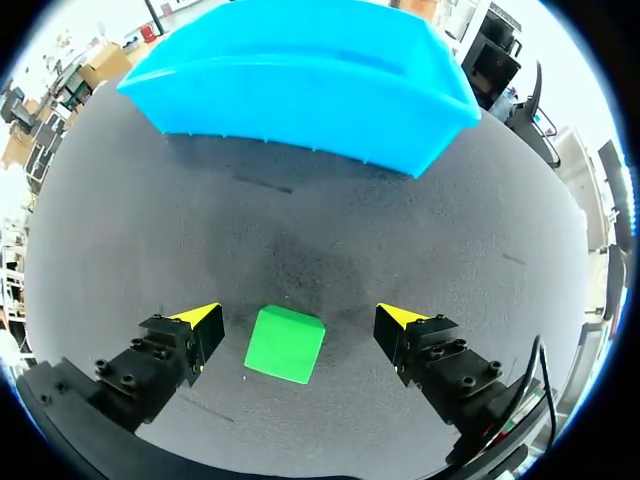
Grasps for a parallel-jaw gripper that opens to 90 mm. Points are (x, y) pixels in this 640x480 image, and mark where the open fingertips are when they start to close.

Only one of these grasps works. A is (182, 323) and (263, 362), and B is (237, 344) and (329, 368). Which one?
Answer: B

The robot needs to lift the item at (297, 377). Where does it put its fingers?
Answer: [[241, 321], [336, 350]]

